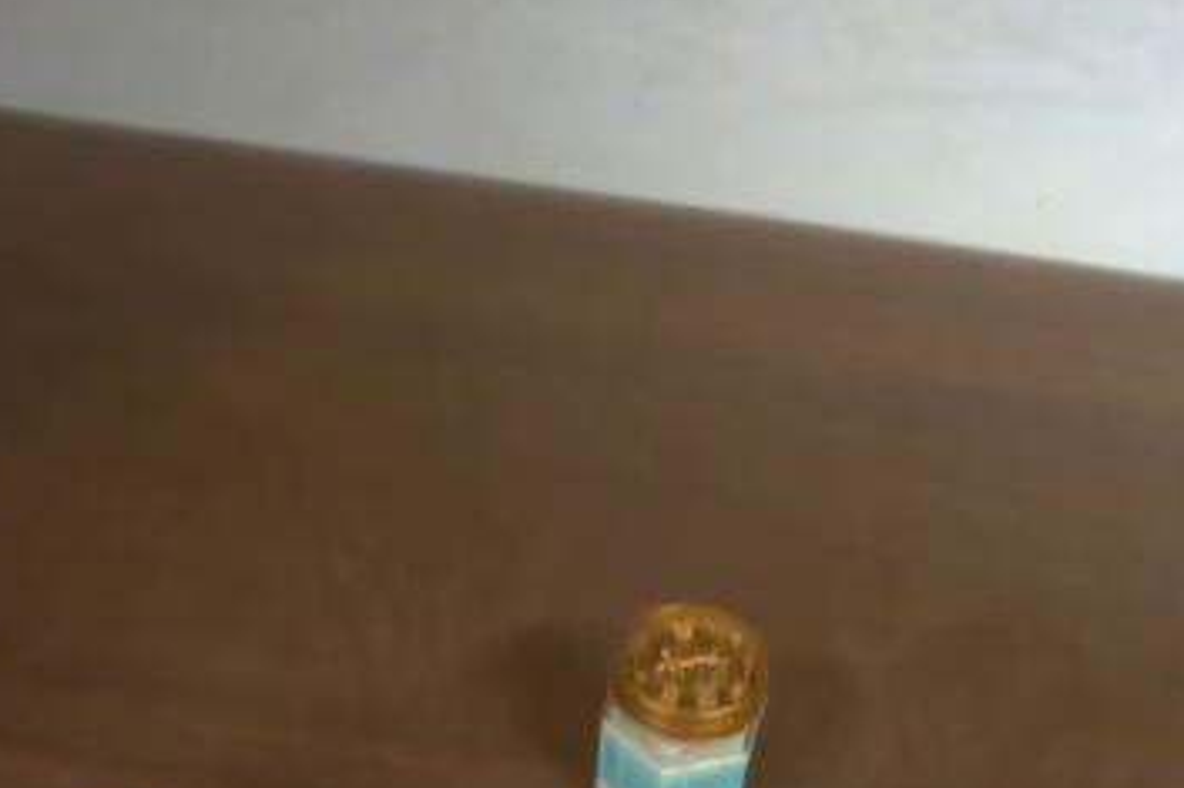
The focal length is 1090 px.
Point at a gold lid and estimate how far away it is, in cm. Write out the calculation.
Position in the image: (689, 685)
Opposite edges: (615, 672), (766, 672)
Span in the image = 766 - 615 = 151 px
True span ≈ 3.8 cm
Depth = focal length × true span / span in the image = 1090 × 3.8 / 151 = 27.4 cm
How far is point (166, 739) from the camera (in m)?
0.296
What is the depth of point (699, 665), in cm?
27.3
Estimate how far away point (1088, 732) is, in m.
0.340
